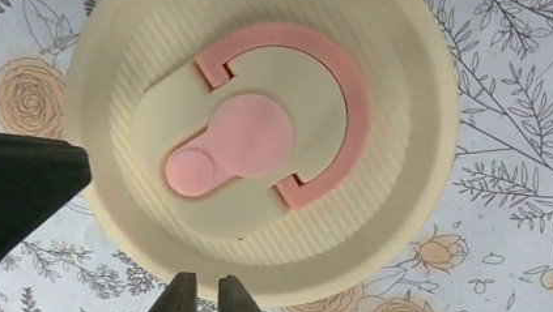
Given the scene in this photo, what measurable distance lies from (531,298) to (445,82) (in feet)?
0.438

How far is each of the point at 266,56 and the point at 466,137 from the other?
104mm

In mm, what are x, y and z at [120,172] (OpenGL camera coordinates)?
(-49, -5, -175)

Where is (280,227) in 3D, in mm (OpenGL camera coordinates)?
(1, -23, -177)

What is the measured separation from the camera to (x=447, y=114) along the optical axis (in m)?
0.163

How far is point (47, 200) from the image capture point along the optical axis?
0.411ft

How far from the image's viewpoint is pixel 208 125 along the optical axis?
16.7 cm

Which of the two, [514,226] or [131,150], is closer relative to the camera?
[131,150]

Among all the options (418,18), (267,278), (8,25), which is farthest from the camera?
(8,25)

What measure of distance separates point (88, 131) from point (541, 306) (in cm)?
20.1

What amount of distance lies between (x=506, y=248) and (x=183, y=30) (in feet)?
0.534

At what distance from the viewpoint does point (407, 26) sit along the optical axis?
0.160 m

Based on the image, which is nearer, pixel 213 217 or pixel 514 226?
pixel 213 217

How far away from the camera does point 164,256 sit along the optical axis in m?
0.180

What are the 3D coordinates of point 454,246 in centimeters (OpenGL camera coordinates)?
(7.3, -3.8, -24.3)

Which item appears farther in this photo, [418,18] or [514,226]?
[514,226]

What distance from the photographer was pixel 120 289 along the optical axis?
0.258m

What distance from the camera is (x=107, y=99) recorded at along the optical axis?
16.8cm

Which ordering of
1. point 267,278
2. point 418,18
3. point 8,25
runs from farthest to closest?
point 8,25 > point 267,278 > point 418,18

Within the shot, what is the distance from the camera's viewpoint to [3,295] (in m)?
0.262

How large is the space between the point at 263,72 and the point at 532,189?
0.132 m

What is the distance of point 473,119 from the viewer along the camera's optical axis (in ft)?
0.751

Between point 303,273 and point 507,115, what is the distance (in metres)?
0.105
